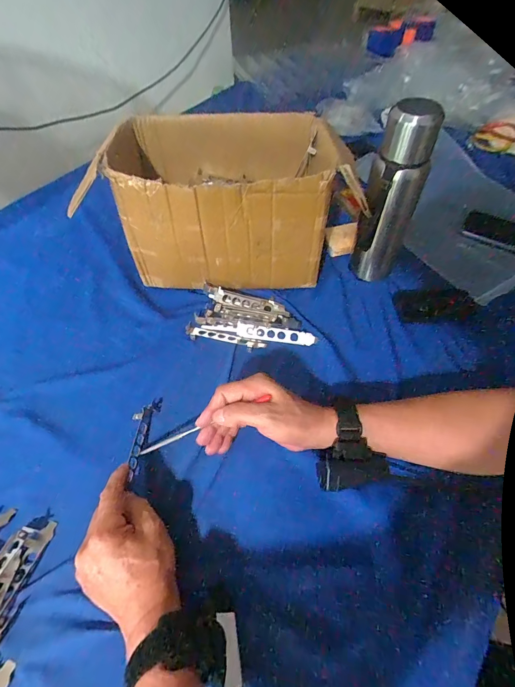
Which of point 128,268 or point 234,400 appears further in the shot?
point 128,268

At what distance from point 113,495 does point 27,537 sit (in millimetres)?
120

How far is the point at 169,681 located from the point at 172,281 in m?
0.468

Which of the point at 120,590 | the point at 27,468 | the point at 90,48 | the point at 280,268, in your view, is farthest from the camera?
the point at 90,48

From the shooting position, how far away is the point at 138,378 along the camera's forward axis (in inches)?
18.73

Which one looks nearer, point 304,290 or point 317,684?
point 317,684

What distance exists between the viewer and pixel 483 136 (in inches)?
31.28

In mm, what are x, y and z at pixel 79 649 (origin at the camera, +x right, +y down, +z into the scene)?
(-165, 283, 317)

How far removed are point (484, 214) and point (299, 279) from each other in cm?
42.4

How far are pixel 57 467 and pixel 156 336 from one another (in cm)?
20.9

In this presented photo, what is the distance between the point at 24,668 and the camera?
310mm

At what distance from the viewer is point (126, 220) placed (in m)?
0.465

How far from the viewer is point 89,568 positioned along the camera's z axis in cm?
30.1

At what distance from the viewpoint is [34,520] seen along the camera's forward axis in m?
0.379

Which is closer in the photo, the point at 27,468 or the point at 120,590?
the point at 120,590

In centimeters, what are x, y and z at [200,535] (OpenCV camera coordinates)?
(-6.1, 20.7, 37.0)

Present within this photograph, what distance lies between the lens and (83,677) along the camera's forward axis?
1.013 feet

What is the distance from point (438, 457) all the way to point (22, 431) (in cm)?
50.2

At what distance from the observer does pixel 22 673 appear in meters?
0.308

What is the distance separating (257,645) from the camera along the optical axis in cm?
31.8

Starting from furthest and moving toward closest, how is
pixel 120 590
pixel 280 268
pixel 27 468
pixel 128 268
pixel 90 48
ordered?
pixel 90 48 > pixel 128 268 > pixel 280 268 > pixel 27 468 > pixel 120 590

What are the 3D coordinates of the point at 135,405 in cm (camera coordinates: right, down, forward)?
(-16.1, 8.2, 45.4)

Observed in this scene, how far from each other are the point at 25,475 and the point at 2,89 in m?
1.045
